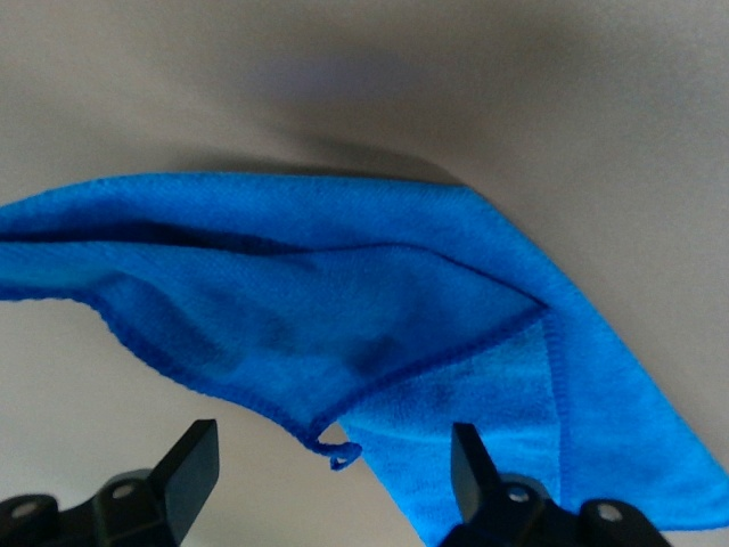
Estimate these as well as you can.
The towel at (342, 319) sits 14.2 centimetres from the camera.
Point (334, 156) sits 13.9 centimetres from the camera.
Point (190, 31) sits 12.4 centimetres from the camera.
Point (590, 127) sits 12.1 centimetres from the camera.
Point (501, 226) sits 13.2 centimetres from the camera.
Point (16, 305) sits 20.0 centimetres from the camera.
